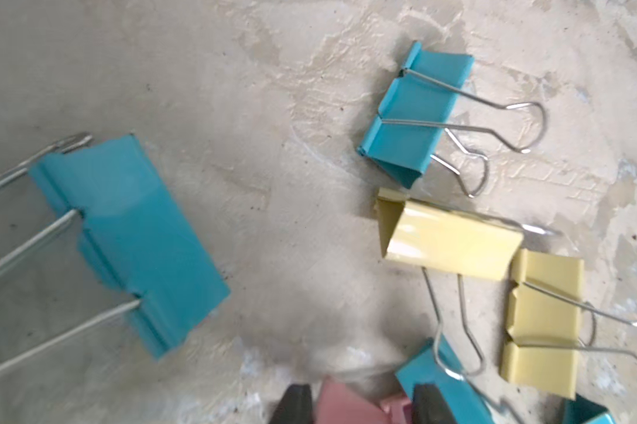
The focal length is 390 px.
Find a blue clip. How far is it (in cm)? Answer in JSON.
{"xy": [143, 251], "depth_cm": 9.5}
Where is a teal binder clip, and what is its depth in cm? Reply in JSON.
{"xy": [404, 134], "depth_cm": 14.1}
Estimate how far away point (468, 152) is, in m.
0.167
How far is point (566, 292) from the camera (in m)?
0.158
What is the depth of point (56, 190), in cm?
8.7
